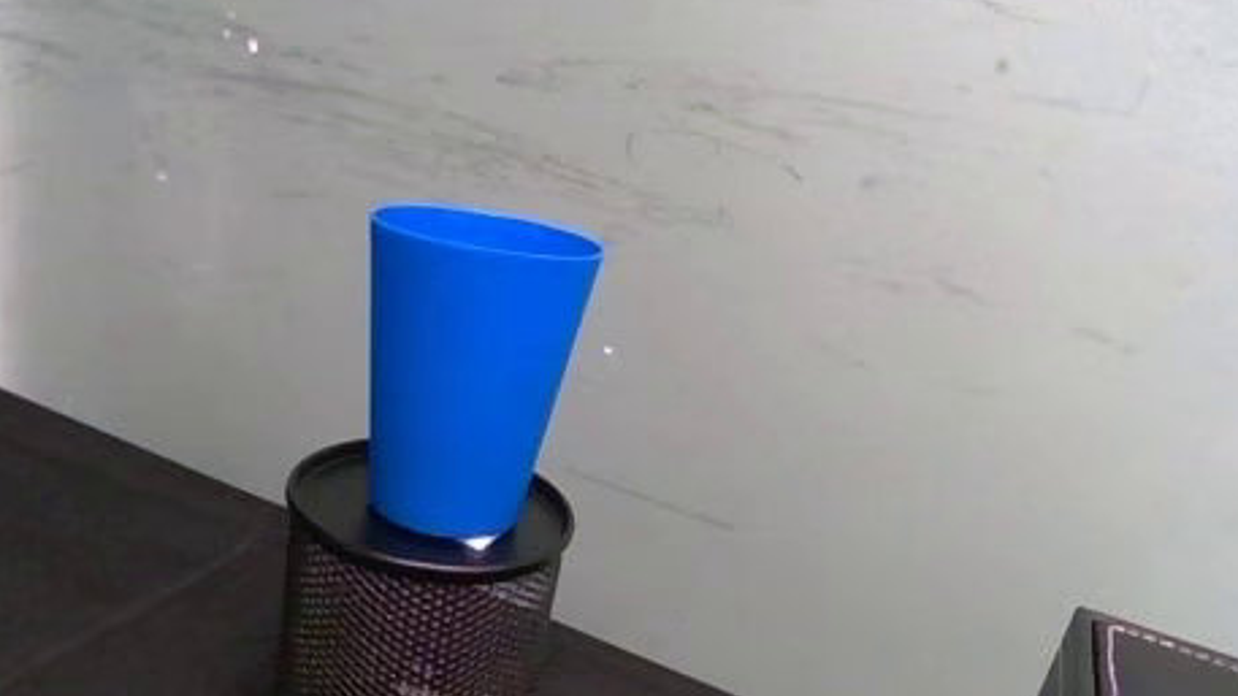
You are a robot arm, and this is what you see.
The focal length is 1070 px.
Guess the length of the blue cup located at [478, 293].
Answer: Roughly 9.2 cm
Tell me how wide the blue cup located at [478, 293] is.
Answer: Roughly 5.0 cm
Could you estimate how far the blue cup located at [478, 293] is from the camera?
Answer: Roughly 26.0 cm
